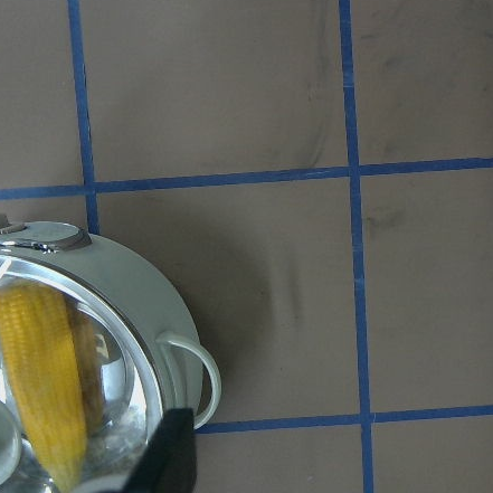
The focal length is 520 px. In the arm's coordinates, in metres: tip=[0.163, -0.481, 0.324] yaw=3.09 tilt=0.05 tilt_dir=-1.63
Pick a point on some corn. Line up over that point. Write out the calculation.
Corn: at (32, 313)
Going straight down, the gripper lands at: (324, 273)
Gap right in the picture ≈ -0.223 m
Gap up in the picture ≈ -0.016 m
Picture right, in the arm's axes = (cos(yaw), sin(yaw)) = (cos(3.09), sin(3.09)) = (-0.999, 0.052)
Picture up, in the arm's axes = (-sin(yaw), cos(yaw)) = (-0.052, -0.999)
Move = gap right × picture right + gap up × picture up = -0.223 × (-0.999, 0.052) + (-0.016) × (-0.052, -0.999) = (0.224, 0.004) m
Goal = tip + move = (0.163, -0.481) + (0.224, 0.004) = (0.387, -0.477) m
Length of the move = √(0.224² + 0.004²) = 0.224 m
Lined up already (within 0.02 m)? 0.224 ≥ 0.02, so no
